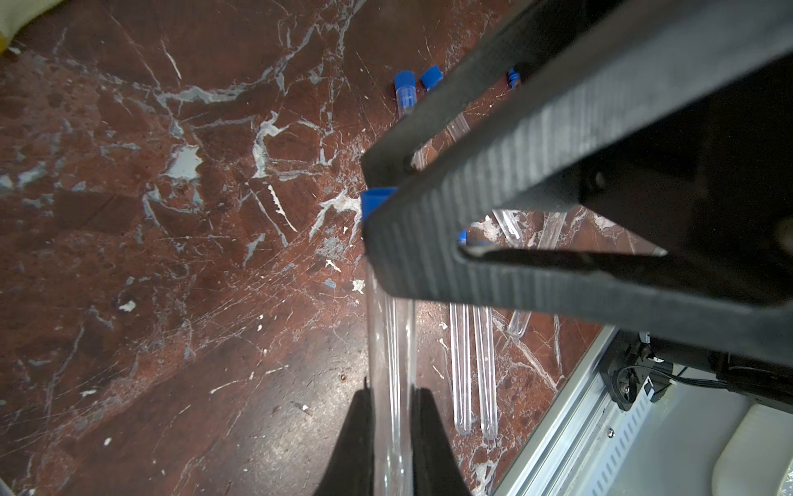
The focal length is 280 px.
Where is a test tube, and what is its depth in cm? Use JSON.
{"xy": [389, 385], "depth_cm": 8.3}
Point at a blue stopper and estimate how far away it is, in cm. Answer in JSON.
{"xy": [403, 79], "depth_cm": 20.6}
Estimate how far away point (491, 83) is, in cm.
8.1
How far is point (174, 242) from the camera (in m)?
0.156
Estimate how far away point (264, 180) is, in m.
0.176
